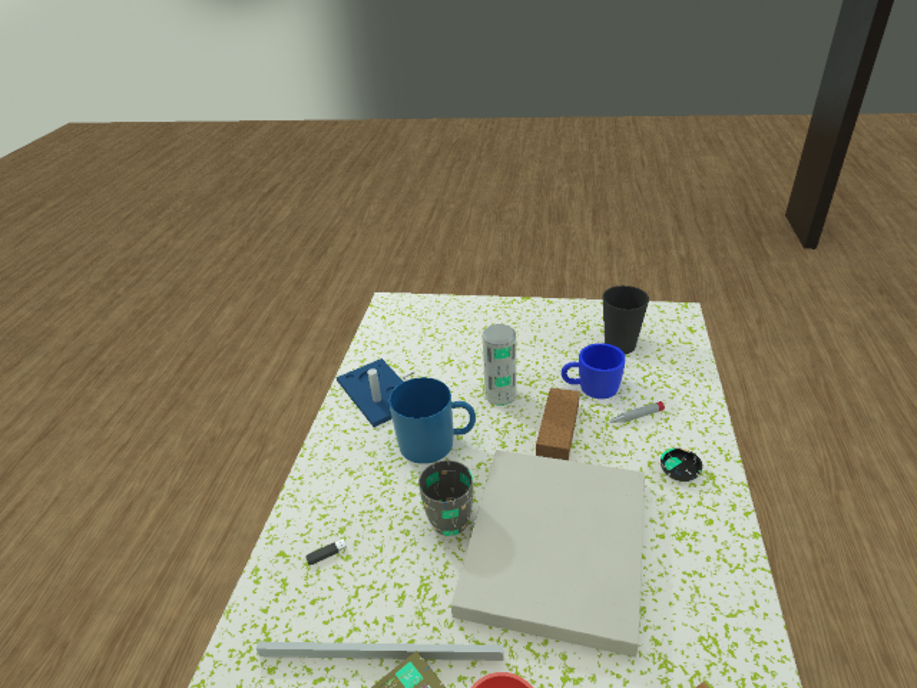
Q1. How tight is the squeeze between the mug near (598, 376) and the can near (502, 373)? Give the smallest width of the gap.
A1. roughly 75 millimetres

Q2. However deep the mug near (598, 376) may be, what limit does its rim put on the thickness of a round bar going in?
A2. roughly 65 millimetres

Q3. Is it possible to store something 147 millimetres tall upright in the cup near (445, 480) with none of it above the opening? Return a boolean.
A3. false

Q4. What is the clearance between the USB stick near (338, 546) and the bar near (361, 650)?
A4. roughly 111 millimetres

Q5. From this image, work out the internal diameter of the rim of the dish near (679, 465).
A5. roughly 51 millimetres

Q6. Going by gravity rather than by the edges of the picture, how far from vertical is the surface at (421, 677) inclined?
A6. roughly 90 deg

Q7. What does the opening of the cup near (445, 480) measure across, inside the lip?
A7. roughly 68 millimetres

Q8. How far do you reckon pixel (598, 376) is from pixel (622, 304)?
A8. roughly 195 millimetres

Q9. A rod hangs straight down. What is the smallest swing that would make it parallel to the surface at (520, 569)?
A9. roughly 90 deg

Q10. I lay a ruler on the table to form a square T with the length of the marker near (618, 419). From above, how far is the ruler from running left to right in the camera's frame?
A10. roughly 73 deg

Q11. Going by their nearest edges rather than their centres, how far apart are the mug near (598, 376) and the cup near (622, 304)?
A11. roughly 53 millimetres

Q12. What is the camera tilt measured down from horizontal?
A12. roughly 37 deg

